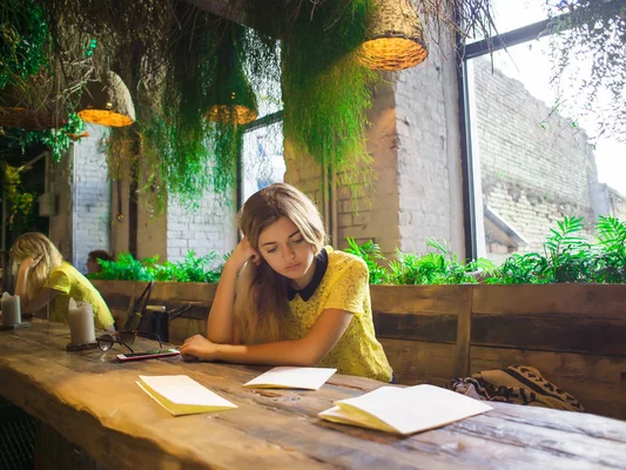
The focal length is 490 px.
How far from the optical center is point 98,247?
21.7ft

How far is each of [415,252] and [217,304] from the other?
174 centimetres

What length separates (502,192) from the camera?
3407 mm

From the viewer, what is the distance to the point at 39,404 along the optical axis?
1.15m

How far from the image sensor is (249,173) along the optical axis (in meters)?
2.71

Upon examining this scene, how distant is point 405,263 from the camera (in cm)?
216

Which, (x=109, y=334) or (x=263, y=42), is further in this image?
(x=263, y=42)

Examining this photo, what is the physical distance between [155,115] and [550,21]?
207 centimetres

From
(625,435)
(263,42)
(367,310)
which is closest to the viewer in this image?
(625,435)

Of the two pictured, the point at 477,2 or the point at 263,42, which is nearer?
the point at 477,2

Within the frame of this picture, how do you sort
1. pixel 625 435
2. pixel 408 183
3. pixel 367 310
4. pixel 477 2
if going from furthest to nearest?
1. pixel 408 183
2. pixel 367 310
3. pixel 477 2
4. pixel 625 435

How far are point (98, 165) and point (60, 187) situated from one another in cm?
63

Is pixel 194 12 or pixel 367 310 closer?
pixel 367 310

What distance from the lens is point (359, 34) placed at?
1.90m

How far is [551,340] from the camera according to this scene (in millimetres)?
1508

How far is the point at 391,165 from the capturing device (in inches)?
121

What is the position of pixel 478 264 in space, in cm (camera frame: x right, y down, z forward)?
(73, 13, 213)

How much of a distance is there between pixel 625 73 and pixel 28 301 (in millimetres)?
3226

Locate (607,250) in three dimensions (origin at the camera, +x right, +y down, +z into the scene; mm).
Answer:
(966, 52, 1587)

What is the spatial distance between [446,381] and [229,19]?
1.65 meters

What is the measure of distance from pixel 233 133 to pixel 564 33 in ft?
4.73

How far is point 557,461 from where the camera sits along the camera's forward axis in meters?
0.61

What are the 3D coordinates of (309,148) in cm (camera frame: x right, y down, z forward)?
(-1, -37, 211)
